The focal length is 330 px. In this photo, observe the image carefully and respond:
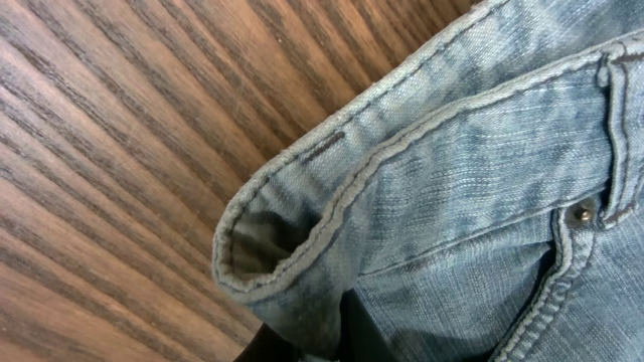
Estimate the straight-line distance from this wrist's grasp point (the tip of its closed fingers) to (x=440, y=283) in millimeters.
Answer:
40

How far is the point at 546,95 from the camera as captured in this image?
0.284 feet

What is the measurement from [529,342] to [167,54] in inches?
6.30

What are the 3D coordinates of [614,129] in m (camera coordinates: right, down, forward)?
(0.085, -0.015, 0.095)

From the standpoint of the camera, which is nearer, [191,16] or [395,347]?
[191,16]

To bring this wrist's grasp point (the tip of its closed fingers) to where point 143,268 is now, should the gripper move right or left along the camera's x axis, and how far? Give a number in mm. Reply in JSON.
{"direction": "left", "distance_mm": 46}

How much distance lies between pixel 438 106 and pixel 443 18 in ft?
0.07

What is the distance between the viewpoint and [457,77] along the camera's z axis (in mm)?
79

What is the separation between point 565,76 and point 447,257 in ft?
0.20

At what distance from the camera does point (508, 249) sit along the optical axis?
0.11m

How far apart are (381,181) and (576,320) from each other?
114 millimetres

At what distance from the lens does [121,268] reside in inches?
3.31

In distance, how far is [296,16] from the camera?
6.9 centimetres

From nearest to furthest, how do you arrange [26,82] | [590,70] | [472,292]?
1. [26,82]
2. [590,70]
3. [472,292]

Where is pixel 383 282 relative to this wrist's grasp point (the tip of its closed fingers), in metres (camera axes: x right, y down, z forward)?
(0.019, -0.003, 0.004)

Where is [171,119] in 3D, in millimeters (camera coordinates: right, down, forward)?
(-33, -14, 72)

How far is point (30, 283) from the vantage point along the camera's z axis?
81 millimetres

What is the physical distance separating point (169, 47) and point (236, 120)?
0.064ft

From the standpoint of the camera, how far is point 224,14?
66 mm

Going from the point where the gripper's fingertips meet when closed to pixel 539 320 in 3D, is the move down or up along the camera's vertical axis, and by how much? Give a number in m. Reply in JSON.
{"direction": "down", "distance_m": 0.022}

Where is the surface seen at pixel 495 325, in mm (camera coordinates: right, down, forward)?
(65, 54, 122)

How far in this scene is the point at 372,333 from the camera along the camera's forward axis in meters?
0.06

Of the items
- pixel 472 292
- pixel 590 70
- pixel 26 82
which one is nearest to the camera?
pixel 26 82

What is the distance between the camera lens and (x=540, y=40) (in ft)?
0.26

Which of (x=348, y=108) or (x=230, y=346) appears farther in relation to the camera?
(x=230, y=346)

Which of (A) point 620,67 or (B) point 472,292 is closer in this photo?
(A) point 620,67

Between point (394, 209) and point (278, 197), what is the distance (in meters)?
0.03
